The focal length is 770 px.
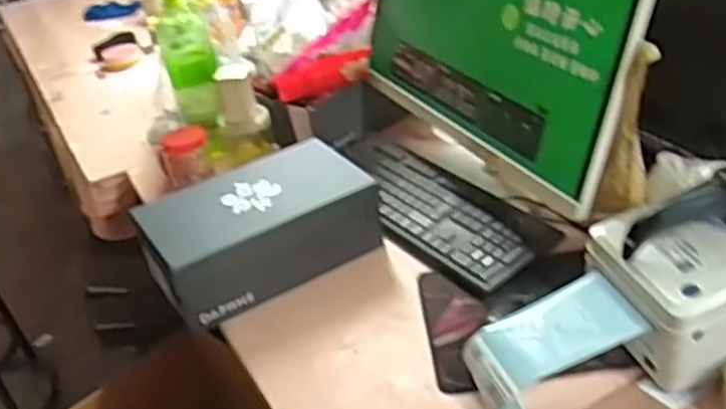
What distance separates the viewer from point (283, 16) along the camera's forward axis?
4.415 ft

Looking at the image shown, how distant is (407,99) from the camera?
4.068ft

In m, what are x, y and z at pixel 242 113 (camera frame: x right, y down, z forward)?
(-0.195, -0.149, 1.260)

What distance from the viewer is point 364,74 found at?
1.242m

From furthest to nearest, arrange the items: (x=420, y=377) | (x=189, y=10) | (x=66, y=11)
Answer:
(x=66, y=11), (x=189, y=10), (x=420, y=377)

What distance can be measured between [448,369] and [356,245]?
0.261 meters

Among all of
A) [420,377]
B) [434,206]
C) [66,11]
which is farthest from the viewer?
[66,11]

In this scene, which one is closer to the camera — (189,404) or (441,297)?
(441,297)

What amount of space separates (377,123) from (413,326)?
46.9 centimetres

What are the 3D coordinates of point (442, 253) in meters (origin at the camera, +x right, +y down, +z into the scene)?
(0.108, 0.066, 1.033)

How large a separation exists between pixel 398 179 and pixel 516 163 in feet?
0.765

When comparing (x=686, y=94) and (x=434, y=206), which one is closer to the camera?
(x=686, y=94)

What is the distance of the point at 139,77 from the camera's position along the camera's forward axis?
5.894 ft

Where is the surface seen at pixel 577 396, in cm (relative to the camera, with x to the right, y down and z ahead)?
(22.6, 20.1, 80.1)

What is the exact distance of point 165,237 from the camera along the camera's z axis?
3.230 feet

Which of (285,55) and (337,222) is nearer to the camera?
(337,222)

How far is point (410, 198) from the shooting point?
1.130 m

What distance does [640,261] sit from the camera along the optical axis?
0.795m

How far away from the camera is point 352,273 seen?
1062 mm

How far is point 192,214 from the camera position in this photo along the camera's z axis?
1023 mm

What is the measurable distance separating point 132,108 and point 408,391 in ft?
3.366

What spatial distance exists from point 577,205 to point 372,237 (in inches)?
12.09

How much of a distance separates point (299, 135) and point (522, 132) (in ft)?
1.423
